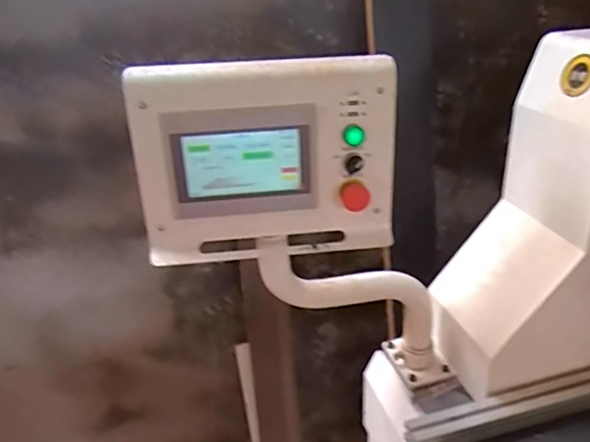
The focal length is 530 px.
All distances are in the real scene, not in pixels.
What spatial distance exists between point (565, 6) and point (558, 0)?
2.9 centimetres

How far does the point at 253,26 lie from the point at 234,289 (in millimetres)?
641

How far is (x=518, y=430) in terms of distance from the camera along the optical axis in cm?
83.9

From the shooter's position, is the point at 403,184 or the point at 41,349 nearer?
the point at 403,184

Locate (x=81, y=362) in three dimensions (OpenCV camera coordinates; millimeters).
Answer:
(-568, 377, 1417)

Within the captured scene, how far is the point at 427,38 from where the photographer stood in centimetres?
108.1

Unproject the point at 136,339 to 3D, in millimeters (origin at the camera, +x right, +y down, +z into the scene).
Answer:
(-427, 320, 1430)

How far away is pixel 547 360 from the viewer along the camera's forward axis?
0.874m

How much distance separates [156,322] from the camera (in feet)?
4.664

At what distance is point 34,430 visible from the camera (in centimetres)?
148.6

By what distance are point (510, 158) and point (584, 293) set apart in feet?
0.810

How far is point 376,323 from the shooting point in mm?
1608

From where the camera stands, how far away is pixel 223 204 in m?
0.735

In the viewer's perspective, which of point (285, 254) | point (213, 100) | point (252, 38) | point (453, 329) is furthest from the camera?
point (252, 38)

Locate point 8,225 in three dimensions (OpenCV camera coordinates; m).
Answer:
(-0.612, 0.009, 1.137)

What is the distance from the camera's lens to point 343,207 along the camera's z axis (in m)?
0.768

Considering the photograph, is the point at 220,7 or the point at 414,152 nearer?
the point at 220,7

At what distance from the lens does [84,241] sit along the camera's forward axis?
1.235 meters

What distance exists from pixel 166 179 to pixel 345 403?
1.237 metres

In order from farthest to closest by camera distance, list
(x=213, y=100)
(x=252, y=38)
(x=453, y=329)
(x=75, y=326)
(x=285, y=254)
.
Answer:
(x=75, y=326)
(x=252, y=38)
(x=453, y=329)
(x=285, y=254)
(x=213, y=100)

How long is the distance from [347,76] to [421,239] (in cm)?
63.7

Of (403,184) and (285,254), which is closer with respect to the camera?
(285,254)

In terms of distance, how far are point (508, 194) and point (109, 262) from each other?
91.6 centimetres
